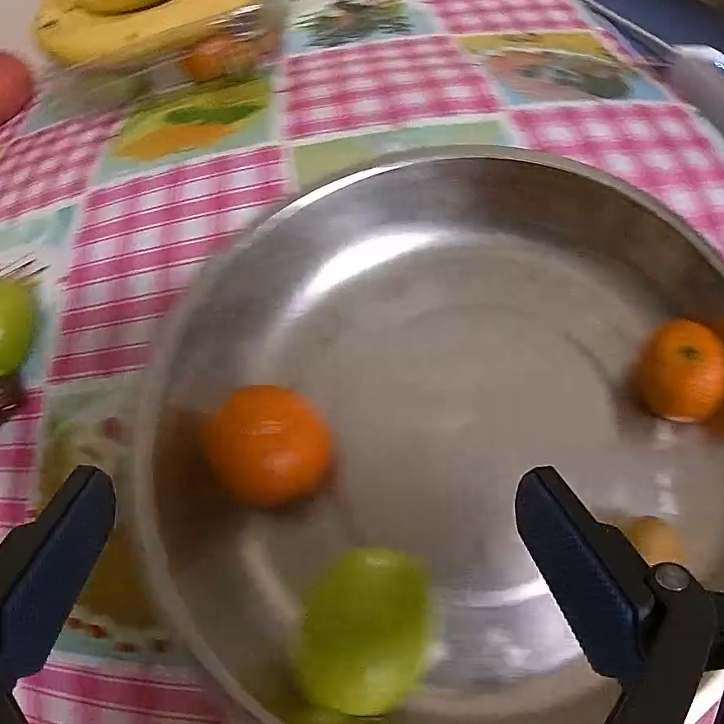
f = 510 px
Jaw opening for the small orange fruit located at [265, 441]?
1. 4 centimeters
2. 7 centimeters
1
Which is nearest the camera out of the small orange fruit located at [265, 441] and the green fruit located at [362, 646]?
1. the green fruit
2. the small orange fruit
1
